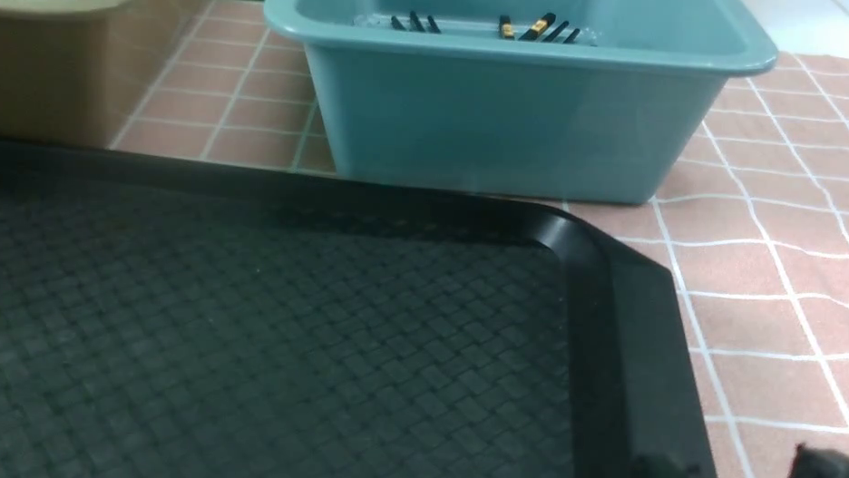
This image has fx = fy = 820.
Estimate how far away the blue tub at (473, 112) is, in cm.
37.0
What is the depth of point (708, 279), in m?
0.40
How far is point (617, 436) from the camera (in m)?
0.28
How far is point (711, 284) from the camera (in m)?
0.39
